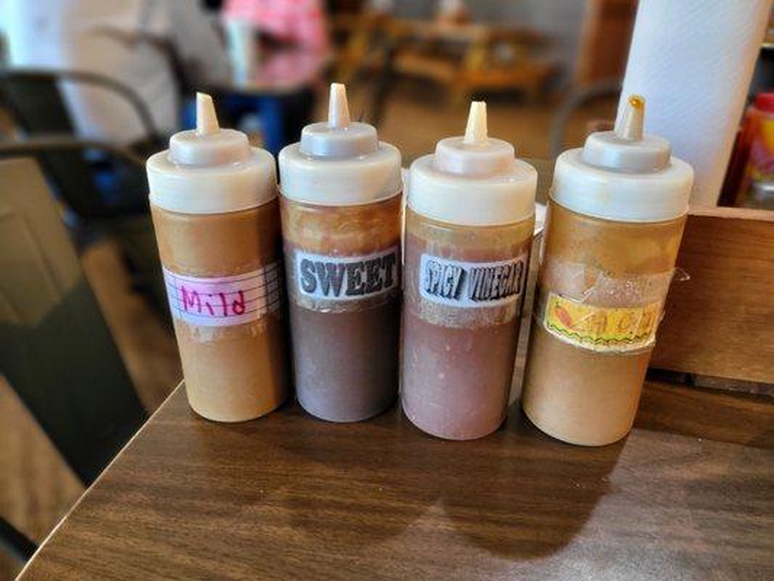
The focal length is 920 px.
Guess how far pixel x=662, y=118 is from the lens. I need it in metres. Approximately 0.528 m.
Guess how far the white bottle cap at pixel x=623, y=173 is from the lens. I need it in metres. Approximately 0.433 m.
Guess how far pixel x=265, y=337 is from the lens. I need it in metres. Approximately 0.499 m.
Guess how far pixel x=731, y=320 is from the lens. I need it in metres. Approximately 0.519 m.
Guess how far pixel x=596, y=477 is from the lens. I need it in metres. Approximately 0.477 m.
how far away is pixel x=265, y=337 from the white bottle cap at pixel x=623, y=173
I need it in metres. ~0.206 m
